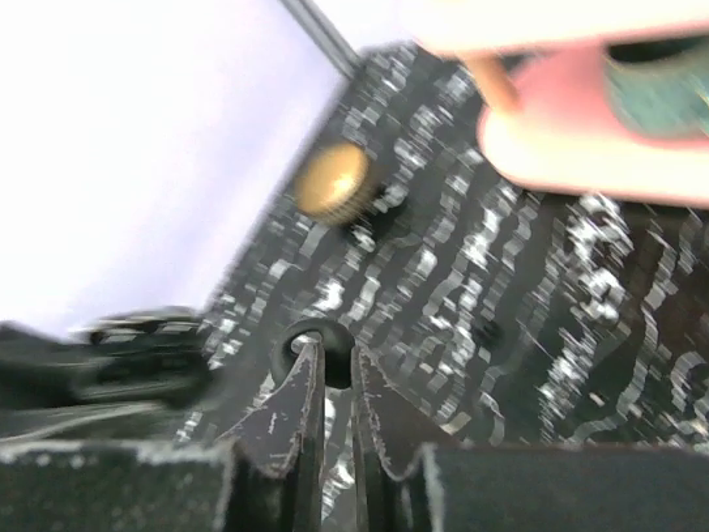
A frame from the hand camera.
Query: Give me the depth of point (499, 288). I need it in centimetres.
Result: 48.7 cm
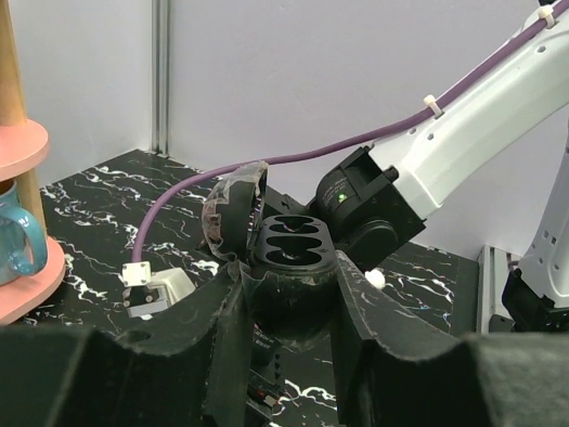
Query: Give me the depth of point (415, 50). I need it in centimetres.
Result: 69.3 cm
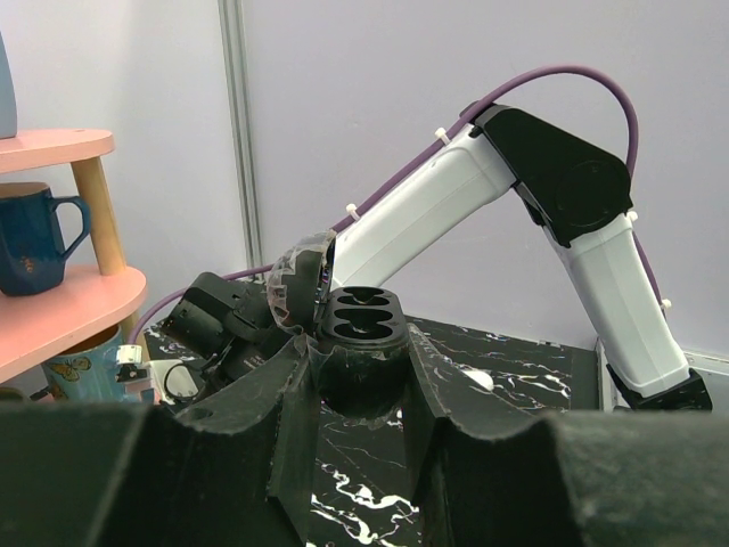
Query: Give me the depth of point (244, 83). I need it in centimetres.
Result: 87.7 cm
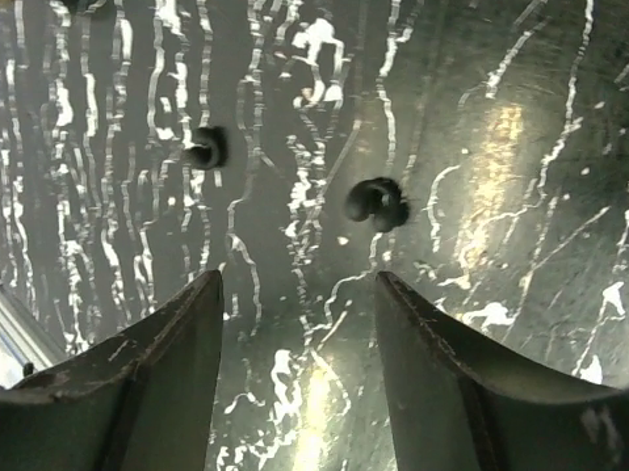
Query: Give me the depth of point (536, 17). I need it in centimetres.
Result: 18.1 cm
